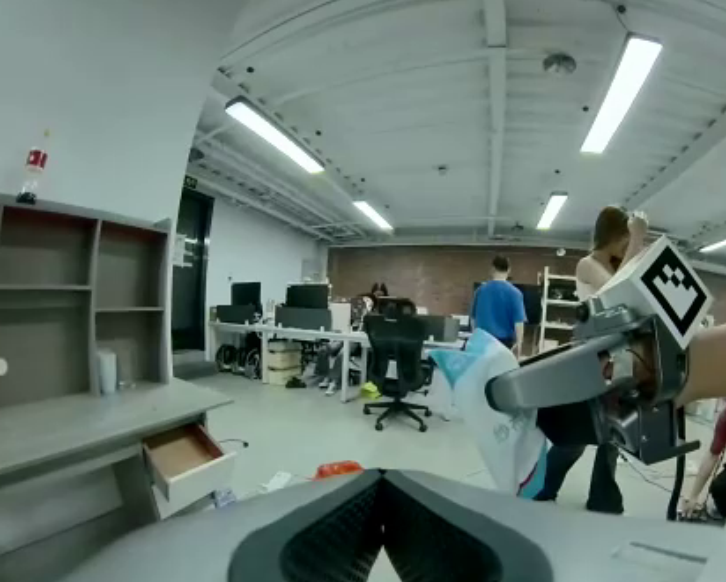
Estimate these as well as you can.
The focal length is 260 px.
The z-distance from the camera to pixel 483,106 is 81.0 inches.
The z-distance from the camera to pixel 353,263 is 227.9 inches.
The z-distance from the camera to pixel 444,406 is 104.4 inches.
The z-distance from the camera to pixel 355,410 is 99.8 inches.
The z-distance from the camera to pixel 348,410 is 99.5 inches.
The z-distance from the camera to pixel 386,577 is 23.9 inches.
